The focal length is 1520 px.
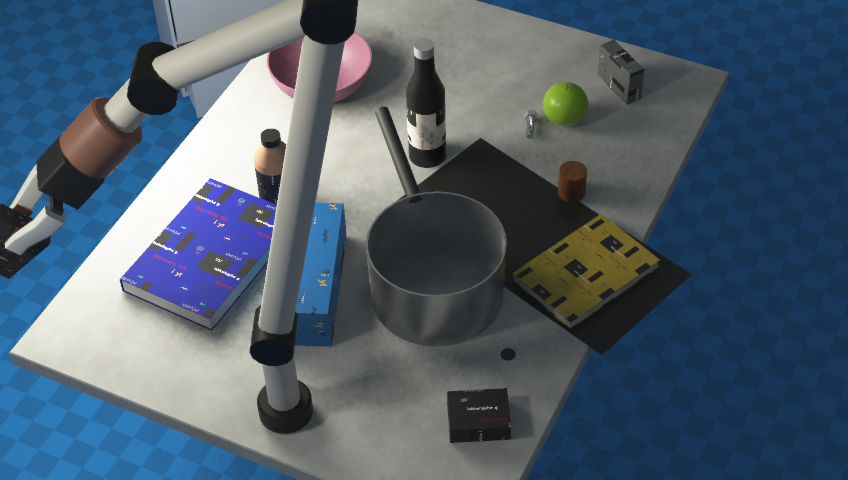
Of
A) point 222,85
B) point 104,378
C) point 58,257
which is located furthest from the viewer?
point 222,85

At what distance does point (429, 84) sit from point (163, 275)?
1.607 ft

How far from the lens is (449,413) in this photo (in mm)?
2065

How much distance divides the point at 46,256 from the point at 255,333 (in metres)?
1.421

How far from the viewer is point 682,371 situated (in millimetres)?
3002

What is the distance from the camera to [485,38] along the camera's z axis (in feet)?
8.620

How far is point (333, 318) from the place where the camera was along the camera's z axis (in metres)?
2.193

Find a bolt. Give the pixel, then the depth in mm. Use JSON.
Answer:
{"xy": [530, 120], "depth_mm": 2466}

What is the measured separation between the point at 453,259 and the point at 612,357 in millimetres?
840

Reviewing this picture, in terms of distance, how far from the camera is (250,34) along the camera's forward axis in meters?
1.614

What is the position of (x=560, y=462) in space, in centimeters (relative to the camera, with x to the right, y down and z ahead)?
(25.7, 41.9, 286.7)

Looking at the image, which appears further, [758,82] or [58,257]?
[758,82]

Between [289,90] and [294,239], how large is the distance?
2.308ft

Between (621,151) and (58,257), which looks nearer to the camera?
(621,151)

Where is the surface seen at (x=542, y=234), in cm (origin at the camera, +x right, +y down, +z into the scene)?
(18.0, -0.8, 232.0)

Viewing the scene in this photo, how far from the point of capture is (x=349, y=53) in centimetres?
257.2

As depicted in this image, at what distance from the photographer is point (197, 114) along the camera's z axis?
3.500 meters

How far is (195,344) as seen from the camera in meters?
2.194
